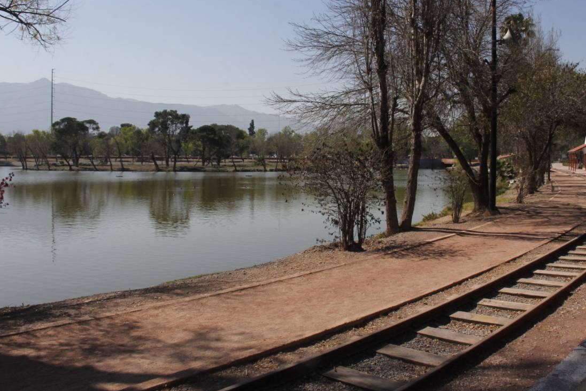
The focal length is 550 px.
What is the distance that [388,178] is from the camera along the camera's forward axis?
14.9 meters

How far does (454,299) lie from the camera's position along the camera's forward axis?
768 cm

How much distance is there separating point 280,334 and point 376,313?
53.4 inches

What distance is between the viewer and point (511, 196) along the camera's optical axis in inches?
1240

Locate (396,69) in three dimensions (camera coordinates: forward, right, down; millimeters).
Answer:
(16223, 3105, -3785)

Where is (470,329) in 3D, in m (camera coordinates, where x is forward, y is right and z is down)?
(6.77, 2.21, 1.66)

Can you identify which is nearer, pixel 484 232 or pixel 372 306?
pixel 372 306

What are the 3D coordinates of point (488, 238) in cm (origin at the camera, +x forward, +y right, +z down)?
(1411, 510, 111)

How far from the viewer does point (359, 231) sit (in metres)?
13.6

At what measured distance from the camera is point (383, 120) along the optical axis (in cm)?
1594

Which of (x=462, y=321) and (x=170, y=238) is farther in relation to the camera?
(x=170, y=238)

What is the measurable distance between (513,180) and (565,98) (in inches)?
878

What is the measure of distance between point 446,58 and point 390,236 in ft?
18.5

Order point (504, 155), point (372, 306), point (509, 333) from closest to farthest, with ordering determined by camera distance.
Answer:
point (509, 333) < point (372, 306) < point (504, 155)

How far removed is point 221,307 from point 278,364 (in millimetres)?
2732

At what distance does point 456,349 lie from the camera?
6.05 metres

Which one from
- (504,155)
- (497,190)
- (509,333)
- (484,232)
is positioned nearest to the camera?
(509,333)

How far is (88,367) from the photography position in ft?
19.0

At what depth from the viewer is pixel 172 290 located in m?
10.1

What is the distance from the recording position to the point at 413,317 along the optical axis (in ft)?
22.2

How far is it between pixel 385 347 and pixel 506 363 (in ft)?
4.15

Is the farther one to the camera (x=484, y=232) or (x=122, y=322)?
(x=484, y=232)

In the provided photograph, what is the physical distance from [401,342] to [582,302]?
3326mm
